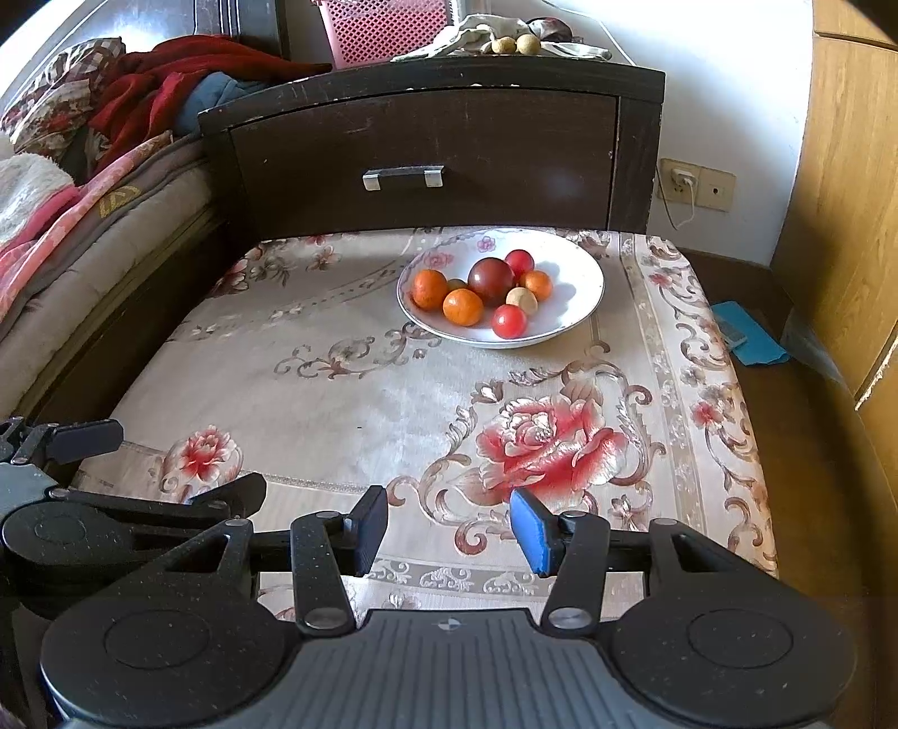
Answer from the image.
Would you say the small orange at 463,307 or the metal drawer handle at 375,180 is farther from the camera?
metal drawer handle
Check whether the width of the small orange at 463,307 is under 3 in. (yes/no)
yes
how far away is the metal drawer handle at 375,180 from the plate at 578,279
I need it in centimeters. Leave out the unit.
24.9
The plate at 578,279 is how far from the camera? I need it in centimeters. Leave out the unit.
36.6
